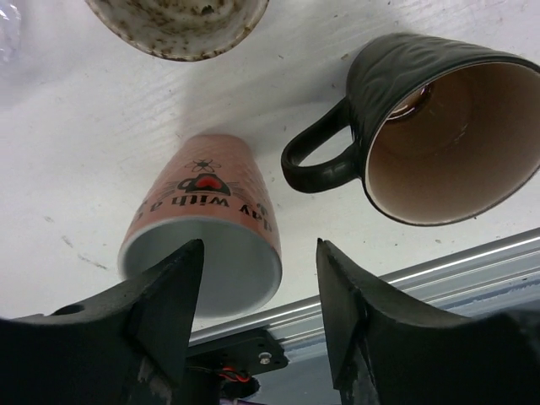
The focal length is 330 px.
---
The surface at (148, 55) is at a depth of 163 mm.
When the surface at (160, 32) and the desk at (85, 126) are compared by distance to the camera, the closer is the surface at (160, 32).
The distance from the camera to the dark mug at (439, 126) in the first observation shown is 164 mm.
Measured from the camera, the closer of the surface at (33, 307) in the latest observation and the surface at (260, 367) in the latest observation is the surface at (33, 307) in the latest observation.
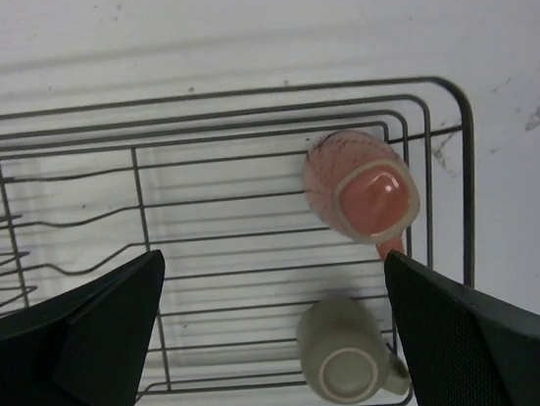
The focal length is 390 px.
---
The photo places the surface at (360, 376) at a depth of 257 mm.
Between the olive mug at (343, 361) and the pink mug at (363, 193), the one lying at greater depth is the olive mug.
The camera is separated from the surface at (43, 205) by 323 mm.
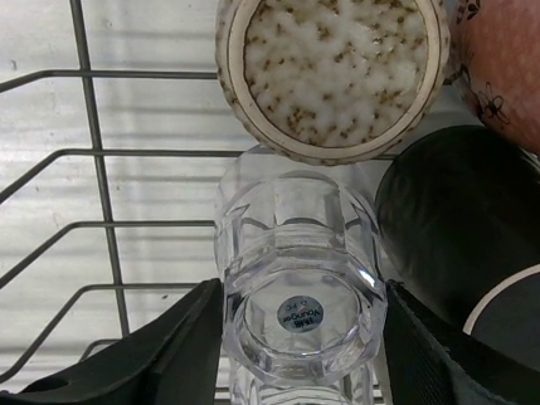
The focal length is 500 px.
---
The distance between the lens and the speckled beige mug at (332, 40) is 135 mm.
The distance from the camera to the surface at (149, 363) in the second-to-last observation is 349 mm.
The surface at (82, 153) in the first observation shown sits 197 mm from the camera.
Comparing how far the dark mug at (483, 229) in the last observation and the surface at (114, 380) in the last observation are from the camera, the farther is the dark mug at (483, 229) in the last observation.
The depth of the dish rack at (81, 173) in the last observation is 220 mm.
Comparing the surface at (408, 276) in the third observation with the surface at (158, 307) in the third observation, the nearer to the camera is the surface at (408, 276) in the third observation.
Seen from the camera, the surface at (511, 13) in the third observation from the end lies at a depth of 159 mm.
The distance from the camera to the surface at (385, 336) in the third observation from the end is 69 mm.
